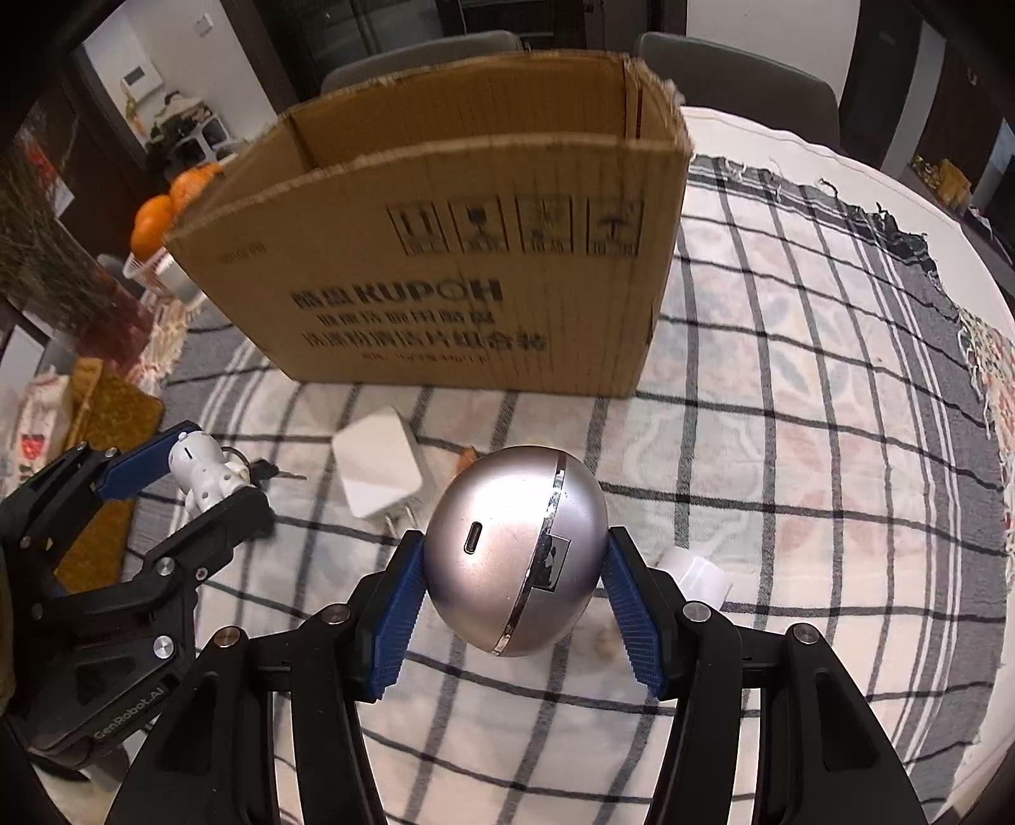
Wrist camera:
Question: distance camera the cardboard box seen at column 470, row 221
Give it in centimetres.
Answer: 11.0 centimetres

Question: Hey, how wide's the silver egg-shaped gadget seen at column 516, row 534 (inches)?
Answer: 2.0 inches

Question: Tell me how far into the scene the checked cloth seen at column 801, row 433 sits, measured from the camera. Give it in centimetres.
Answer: 19.4 centimetres

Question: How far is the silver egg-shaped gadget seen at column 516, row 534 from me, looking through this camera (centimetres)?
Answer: 9.8 centimetres

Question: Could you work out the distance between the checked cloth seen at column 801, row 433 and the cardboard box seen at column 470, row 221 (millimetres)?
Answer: 220 millimetres

